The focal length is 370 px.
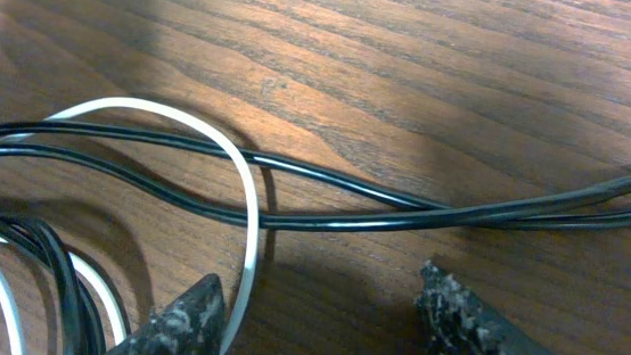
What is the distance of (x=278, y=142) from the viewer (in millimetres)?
120

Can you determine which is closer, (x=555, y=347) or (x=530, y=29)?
(x=555, y=347)

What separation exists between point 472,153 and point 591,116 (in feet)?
0.12

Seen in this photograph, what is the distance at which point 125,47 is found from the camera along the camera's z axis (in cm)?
14.6

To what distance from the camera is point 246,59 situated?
0.13m

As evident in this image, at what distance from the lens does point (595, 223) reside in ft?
0.31

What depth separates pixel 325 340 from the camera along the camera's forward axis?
96mm

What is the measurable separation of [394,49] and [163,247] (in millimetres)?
99

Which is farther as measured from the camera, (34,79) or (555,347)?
(34,79)

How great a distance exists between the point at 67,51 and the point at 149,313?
11.4 cm

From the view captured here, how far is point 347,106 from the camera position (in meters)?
0.12

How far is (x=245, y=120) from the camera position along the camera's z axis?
0.12m

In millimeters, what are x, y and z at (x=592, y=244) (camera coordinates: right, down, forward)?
(72, 17, 94)

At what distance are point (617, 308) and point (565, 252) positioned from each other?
0.054ft

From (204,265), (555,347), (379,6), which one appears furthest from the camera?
(379,6)

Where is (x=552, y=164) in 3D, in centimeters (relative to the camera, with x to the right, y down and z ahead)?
(6.7, -0.4, 10.3)

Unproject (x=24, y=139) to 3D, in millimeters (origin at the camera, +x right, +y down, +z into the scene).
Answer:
(-106, -14, 134)

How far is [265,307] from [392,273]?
0.04m

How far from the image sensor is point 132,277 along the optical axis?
11.1cm

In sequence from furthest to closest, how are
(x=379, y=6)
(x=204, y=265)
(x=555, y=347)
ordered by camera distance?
(x=379, y=6) > (x=204, y=265) > (x=555, y=347)

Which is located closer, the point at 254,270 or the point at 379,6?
the point at 254,270

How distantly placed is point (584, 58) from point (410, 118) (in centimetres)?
5.7

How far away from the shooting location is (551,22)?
0.12 m
